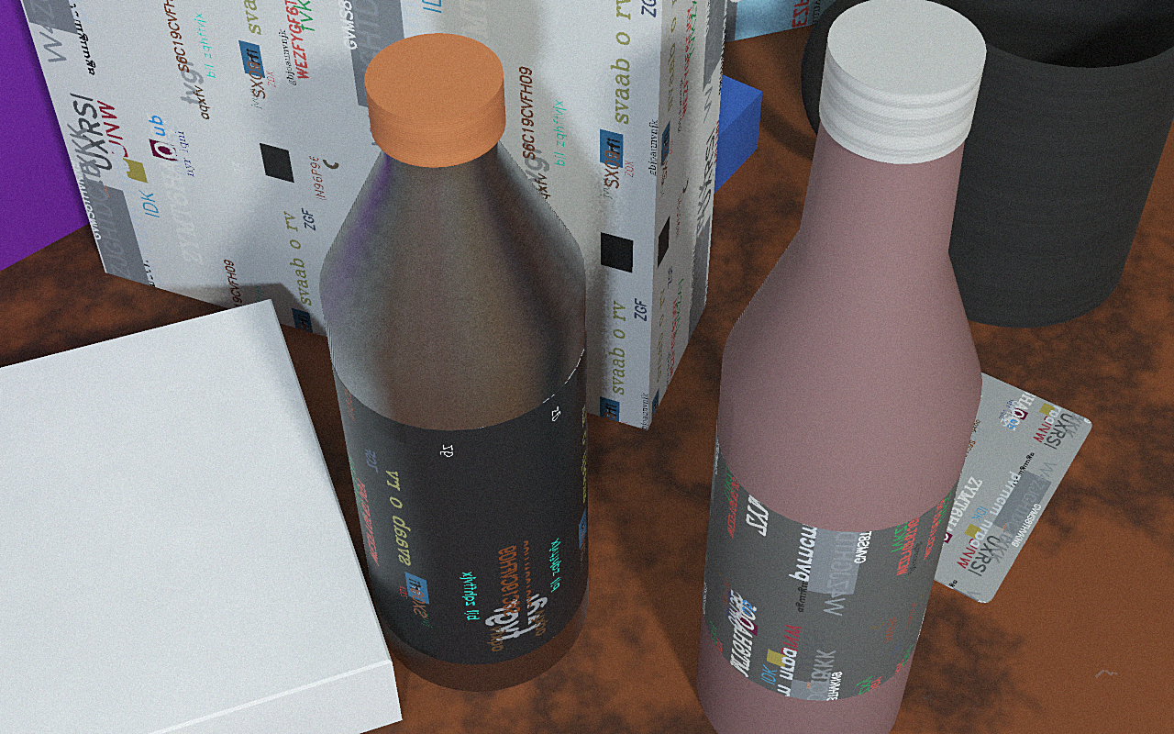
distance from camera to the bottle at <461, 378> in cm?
38.6 centimeters

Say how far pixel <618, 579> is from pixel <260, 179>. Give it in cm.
17.1 centimeters

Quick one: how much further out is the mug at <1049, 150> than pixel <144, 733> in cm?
8.1 centimeters

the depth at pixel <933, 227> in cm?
33.7 centimeters

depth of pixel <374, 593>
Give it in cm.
48.5 centimeters

